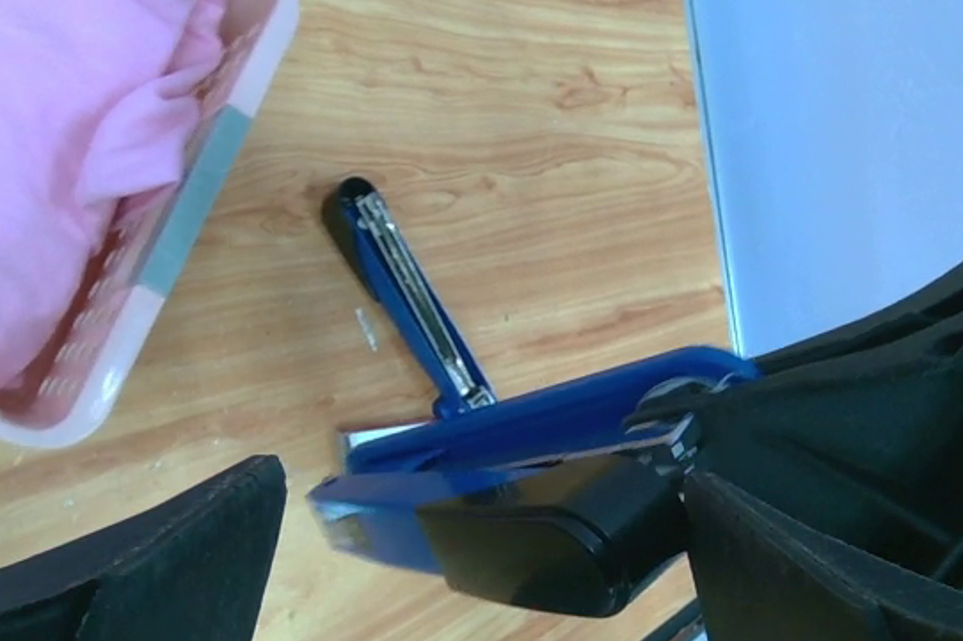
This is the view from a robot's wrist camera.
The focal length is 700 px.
Prompt: How far to go forward till I'm level with the pink perforated basket @ x=66, y=395?
(A) 21.5 cm
(B) 12.5 cm
(C) 7.3 cm
(D) 4.2 cm
Response: (C)

Prompt: quick check: the pink perforated basket @ x=66, y=395 left or right of the tool tip
(A) right
(B) left
Response: (B)

